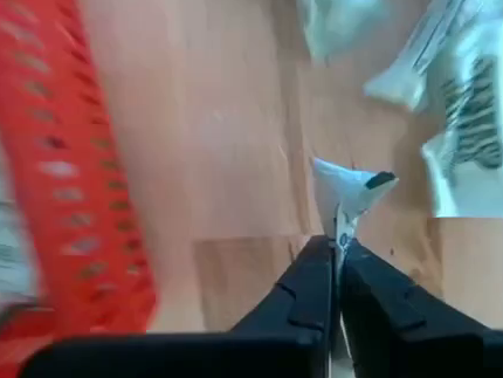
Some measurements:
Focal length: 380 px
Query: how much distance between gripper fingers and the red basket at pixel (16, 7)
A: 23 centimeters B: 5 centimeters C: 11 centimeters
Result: C
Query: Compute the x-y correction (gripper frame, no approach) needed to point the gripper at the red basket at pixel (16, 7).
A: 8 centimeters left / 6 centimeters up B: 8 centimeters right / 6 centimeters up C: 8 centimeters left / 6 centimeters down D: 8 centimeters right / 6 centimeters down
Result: A
